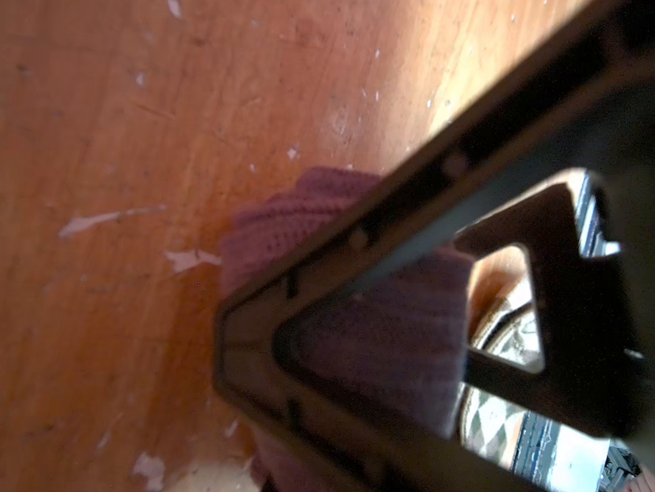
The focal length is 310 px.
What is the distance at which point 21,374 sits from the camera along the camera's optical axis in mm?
67

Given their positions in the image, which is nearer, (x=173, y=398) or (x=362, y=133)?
(x=173, y=398)

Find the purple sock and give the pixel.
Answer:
[300,207]

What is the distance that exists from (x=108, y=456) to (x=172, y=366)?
22 mm

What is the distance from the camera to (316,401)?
2.06 inches

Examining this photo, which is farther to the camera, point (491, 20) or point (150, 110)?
point (491, 20)

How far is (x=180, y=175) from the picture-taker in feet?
0.250

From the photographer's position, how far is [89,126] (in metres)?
0.066

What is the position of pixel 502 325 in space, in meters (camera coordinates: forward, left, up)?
(0.163, -0.096, -0.040)

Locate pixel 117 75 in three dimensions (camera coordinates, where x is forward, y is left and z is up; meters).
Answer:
(0.067, 0.043, 0.033)

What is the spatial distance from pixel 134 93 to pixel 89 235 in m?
0.030

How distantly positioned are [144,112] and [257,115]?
2.6cm

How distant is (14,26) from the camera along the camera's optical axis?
0.058 metres

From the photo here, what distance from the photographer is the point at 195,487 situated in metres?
0.091

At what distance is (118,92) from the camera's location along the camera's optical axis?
67 mm

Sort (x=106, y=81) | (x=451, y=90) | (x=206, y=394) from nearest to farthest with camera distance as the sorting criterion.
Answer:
(x=106, y=81) < (x=206, y=394) < (x=451, y=90)

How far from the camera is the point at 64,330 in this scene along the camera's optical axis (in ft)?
0.227

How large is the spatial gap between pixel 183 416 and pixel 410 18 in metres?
0.138
